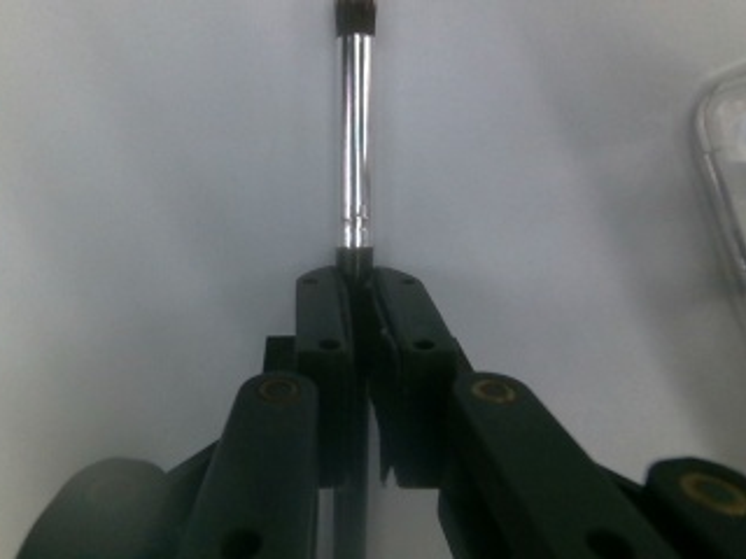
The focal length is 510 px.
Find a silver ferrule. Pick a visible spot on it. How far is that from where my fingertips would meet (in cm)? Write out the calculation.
Where the fingertips would meet: at (348, 308), depth ≈ 11.2 cm
Silver ferrule: at (355, 43), depth ≈ 9.8 cm
Ahead = object depth − fingertip depth = 9.8 − 11.2 = -1.4 cm
Right of the fingertips ≈ 0.0 cm
Down from the fingertips ≈ -5.2 cm
Distance = √(ahead² + right² + down²) = √((-1.4)² + 0.0² + (-5.2)²) = 5.4 cm
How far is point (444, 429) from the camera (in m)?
0.072
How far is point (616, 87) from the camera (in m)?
0.100
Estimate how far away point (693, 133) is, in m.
0.101
